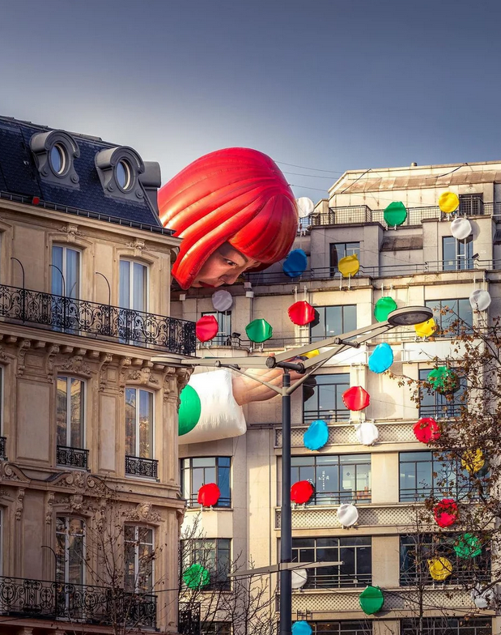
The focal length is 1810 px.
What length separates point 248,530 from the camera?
77875 mm

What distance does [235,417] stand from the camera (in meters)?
75.3

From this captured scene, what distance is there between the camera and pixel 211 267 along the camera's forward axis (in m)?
76.8

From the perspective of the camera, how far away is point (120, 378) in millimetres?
48250

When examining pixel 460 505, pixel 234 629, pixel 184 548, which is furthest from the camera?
pixel 184 548

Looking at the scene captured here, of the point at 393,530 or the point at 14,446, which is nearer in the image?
the point at 14,446

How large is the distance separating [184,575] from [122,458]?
1914 centimetres

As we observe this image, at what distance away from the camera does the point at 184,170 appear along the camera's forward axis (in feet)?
246

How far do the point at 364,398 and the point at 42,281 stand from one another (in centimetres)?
3187

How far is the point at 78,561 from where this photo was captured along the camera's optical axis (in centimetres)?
4644

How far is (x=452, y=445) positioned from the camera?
42.6m

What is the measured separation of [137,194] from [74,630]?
13.1m

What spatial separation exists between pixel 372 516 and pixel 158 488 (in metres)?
29.2

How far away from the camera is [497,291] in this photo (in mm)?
79250

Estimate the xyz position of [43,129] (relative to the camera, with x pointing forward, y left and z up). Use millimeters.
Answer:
(50094, 5729, 5203)

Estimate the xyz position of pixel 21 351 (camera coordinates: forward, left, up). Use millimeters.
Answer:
(46000, 5816, -853)

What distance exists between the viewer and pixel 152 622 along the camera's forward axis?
156 ft

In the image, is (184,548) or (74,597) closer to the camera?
(74,597)

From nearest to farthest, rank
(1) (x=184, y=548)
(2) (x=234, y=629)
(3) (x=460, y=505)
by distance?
1. (3) (x=460, y=505)
2. (2) (x=234, y=629)
3. (1) (x=184, y=548)

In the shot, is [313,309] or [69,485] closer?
[69,485]

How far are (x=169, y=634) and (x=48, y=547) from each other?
455 cm

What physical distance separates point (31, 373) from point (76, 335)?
1.67 meters

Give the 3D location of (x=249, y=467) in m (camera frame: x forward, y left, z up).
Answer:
(78.44, 0.04, -6.50)
